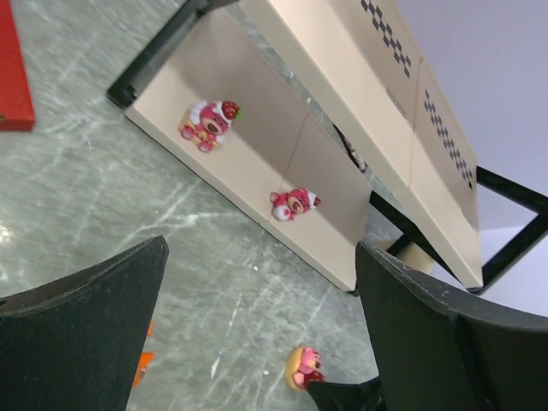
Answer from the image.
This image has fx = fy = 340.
How close are the fingertips to the red block, distance-wise?
11.1 inches
